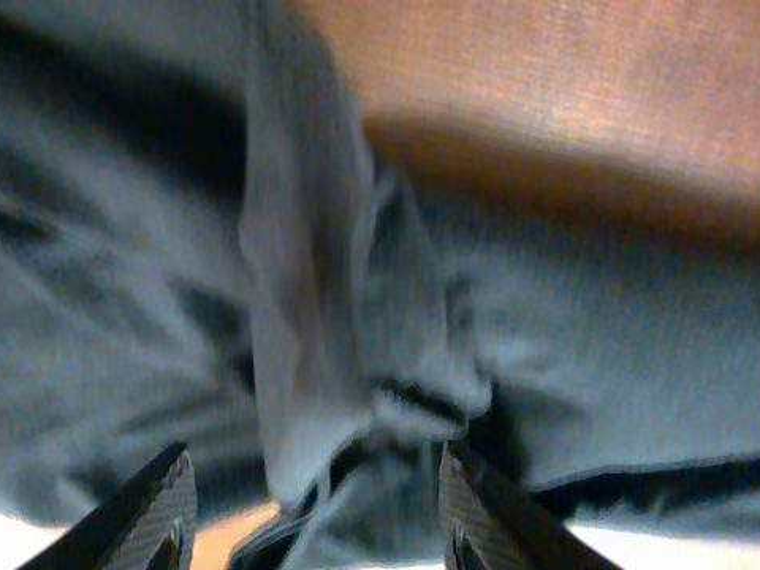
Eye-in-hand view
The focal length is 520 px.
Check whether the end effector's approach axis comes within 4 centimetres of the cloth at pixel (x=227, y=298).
yes
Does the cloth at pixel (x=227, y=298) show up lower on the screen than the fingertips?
no
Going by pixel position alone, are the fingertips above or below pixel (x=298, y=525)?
above
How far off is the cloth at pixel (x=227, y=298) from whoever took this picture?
16.0 centimetres
